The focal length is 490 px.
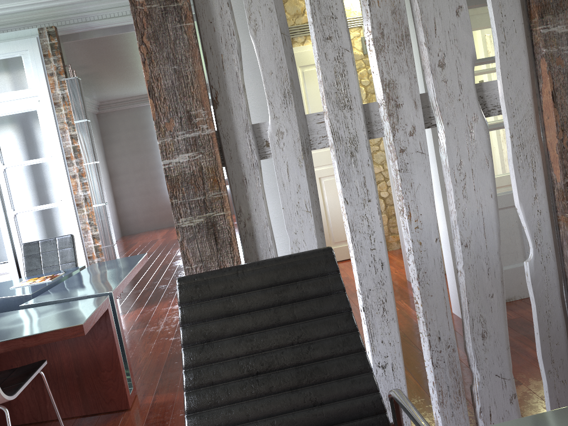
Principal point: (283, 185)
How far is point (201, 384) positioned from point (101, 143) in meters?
10.5

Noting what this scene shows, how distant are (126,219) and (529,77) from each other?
34.3 ft

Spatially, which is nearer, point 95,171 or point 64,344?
point 64,344

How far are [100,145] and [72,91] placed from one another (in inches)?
258

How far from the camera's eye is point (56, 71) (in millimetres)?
4519

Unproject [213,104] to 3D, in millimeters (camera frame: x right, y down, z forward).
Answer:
(-222, -257, 1557)

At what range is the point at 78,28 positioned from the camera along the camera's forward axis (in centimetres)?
478

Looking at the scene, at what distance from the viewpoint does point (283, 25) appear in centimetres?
157

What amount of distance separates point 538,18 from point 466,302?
0.97 meters

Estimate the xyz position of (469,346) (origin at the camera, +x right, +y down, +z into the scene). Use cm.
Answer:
(64, 56, 170)

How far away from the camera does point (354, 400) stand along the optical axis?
1220 millimetres

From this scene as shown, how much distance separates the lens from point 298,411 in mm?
1209

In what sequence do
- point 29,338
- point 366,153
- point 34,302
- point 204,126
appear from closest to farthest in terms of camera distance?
point 204,126 → point 366,153 → point 29,338 → point 34,302

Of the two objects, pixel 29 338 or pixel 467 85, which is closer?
pixel 467 85

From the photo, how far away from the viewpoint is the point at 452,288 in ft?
10.7

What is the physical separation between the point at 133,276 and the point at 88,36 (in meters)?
2.92

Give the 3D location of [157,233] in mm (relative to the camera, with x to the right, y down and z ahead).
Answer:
(-2659, 1017, 10350)

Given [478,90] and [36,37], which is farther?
[36,37]

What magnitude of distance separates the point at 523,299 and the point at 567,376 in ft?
5.55

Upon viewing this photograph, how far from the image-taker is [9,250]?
458cm

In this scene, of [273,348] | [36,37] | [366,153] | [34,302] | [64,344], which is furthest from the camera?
[36,37]

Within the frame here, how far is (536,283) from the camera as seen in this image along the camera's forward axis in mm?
1703

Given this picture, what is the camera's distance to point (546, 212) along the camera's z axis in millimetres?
1691
